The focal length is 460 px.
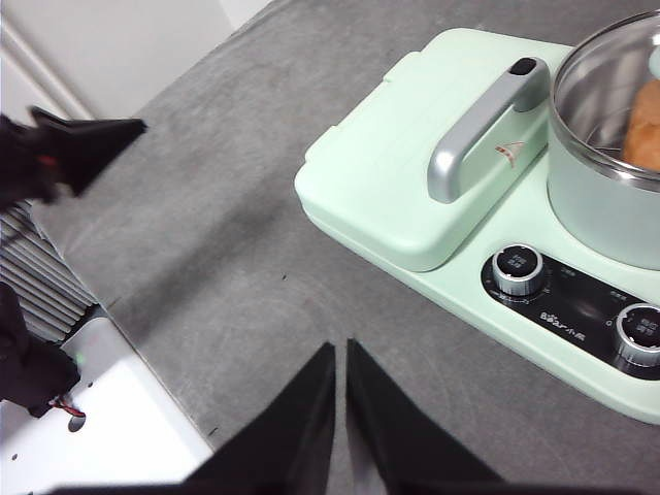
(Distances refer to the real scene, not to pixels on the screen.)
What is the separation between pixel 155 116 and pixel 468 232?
0.596m

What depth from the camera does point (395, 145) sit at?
1.358ft

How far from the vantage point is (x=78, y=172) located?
351 millimetres

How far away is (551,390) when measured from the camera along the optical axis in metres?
0.341

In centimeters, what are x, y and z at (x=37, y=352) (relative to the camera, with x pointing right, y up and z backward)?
(-29.9, -10.6, -46.4)

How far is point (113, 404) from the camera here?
1.528 feet

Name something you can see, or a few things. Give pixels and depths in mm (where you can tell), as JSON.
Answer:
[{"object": "glass lid", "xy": [603, 89]}, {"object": "steamer", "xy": [588, 197], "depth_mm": 302}, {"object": "white panel", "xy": [114, 413], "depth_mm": 459}, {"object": "potato", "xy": [645, 130], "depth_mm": 284}]

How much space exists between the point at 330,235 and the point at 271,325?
0.344ft

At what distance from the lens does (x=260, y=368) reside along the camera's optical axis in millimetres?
430

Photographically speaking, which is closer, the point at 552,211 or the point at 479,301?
the point at 479,301

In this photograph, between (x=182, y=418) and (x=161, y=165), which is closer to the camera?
(x=182, y=418)

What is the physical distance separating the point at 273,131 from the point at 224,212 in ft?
0.465

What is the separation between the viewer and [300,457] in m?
0.073

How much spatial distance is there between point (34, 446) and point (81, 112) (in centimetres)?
104.8

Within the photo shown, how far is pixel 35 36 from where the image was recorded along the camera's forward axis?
1.115 meters

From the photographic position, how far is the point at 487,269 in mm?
348

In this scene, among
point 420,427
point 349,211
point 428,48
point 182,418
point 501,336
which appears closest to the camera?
point 420,427

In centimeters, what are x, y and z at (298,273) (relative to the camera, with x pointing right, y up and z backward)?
(-4.1, -2.9, -47.9)
